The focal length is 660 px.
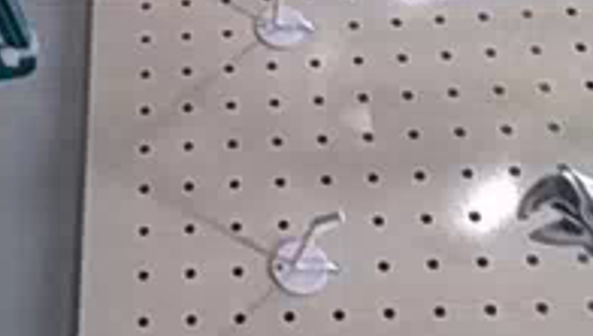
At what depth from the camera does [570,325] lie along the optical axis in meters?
0.398

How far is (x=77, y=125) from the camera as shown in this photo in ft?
1.516

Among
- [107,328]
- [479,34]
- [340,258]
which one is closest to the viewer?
[107,328]

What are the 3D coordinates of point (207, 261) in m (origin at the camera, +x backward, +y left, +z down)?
(-0.396, 0.055, 0.057)

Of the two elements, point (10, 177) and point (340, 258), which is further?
point (10, 177)

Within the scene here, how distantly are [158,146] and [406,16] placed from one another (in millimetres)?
194

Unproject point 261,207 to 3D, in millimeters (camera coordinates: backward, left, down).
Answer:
(-415, 23, 25)

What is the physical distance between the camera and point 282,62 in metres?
0.463

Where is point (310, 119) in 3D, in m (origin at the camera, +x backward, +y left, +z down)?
(-0.445, -0.007, -0.031)

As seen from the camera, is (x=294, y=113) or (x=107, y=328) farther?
(x=294, y=113)

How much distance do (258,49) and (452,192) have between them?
16.0cm

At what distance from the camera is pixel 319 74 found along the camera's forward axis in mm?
461

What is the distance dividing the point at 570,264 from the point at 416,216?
0.091 meters

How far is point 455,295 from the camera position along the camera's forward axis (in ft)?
1.314

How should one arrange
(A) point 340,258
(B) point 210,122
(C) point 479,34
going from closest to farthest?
(A) point 340,258 < (B) point 210,122 < (C) point 479,34

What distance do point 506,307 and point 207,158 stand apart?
7.88 inches

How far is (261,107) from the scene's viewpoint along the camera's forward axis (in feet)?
1.463

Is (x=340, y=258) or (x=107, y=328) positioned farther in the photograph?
(x=340, y=258)

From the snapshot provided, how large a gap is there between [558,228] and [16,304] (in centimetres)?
31.8

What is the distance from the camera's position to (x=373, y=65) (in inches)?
18.36

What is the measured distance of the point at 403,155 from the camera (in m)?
0.438

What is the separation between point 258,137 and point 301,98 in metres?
0.041

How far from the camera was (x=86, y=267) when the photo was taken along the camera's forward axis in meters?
0.388
